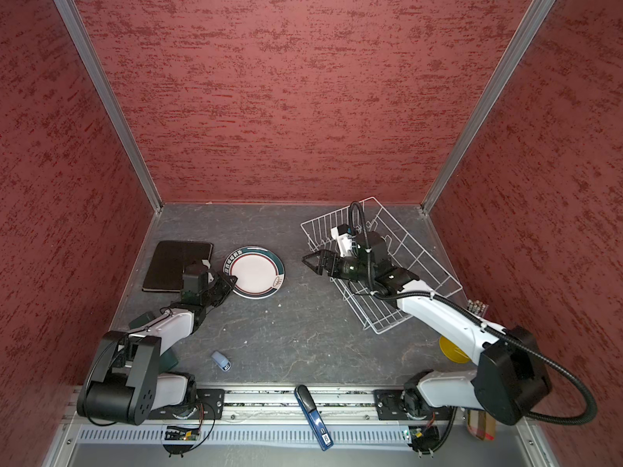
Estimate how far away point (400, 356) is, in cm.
84.3
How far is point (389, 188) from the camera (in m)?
1.222
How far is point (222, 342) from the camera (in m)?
0.866
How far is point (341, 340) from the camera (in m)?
0.872
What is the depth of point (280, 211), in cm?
123.1
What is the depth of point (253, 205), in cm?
125.9
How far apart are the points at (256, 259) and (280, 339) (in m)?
0.274
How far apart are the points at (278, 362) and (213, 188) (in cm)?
75.2
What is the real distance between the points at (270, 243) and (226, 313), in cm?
32.4
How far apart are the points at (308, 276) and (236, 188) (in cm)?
49.3
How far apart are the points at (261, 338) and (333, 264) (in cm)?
35.2
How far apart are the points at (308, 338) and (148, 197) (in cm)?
88.2
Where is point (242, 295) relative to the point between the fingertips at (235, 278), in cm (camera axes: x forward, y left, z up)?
-5.9, -3.2, -4.4
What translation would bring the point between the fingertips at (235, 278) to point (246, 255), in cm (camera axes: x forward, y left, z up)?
6.4, -2.8, 7.0
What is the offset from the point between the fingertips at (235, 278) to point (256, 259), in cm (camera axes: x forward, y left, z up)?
5.5, -6.3, 5.7
